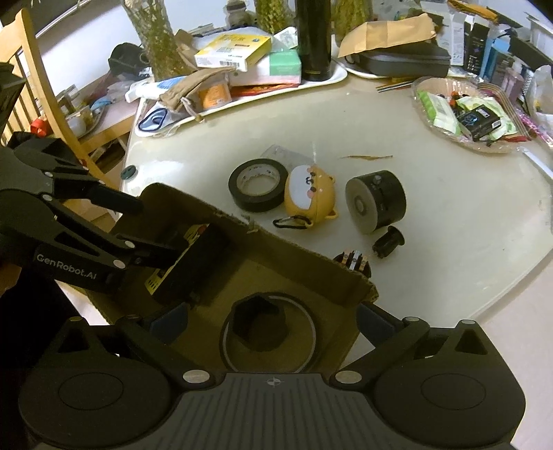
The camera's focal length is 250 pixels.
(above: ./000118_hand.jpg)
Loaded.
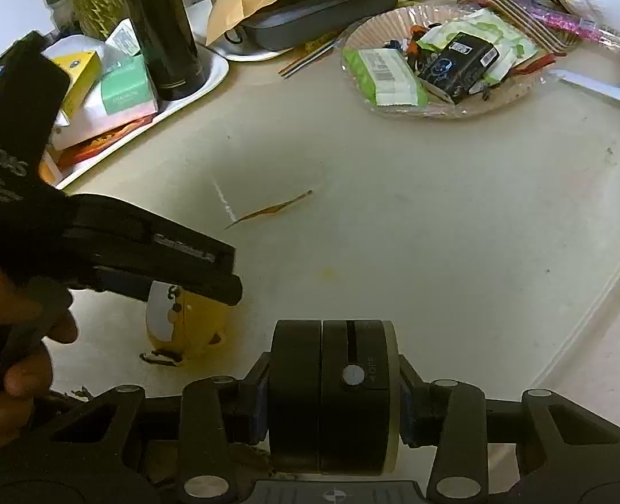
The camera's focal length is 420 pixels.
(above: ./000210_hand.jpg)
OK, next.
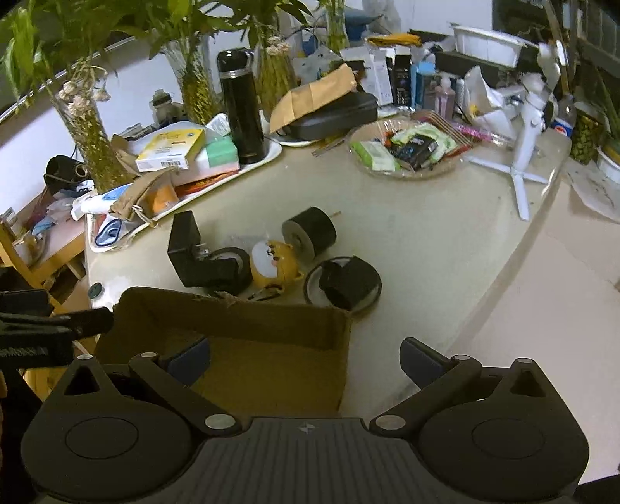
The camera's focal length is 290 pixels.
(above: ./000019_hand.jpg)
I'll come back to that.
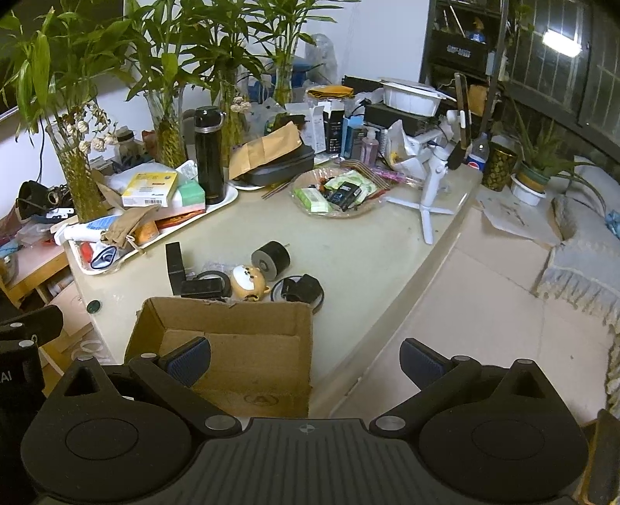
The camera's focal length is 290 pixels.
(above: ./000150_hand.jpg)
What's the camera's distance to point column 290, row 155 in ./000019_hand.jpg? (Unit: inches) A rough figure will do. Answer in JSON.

{"answer_in": 23}

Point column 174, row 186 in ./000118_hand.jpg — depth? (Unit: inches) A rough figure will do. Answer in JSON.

{"answer_in": 14}

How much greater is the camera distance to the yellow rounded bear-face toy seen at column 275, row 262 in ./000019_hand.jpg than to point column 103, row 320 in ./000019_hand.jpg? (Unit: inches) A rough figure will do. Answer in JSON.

{"answer_in": 6}

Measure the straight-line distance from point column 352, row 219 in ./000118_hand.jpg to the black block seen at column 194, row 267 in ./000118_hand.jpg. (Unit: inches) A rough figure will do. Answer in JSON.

{"answer_in": 7}

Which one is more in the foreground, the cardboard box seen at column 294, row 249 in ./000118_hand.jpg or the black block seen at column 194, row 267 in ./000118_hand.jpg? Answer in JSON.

{"answer": "cardboard box"}

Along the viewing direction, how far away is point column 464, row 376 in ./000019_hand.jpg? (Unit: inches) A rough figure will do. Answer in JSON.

{"answer_in": 3}

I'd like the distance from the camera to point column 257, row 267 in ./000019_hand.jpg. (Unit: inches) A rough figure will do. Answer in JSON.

{"answer_in": 12}

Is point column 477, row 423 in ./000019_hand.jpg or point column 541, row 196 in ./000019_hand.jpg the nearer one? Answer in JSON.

{"answer": "point column 477, row 423 in ./000019_hand.jpg"}

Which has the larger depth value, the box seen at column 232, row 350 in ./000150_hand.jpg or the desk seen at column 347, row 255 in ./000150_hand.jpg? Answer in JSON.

{"answer": "desk"}

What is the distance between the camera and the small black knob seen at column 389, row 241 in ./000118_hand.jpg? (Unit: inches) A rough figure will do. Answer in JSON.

{"answer_in": 10}

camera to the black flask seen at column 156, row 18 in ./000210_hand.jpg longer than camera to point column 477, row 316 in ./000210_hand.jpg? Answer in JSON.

{"answer": true}

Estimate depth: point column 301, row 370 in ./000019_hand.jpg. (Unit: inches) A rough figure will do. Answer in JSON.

{"answer_in": 11}

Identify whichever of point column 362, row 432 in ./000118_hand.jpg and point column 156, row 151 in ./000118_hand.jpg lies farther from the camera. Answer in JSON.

{"answer": "point column 156, row 151 in ./000118_hand.jpg"}

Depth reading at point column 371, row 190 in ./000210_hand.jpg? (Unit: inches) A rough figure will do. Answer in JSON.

{"answer_in": 14}

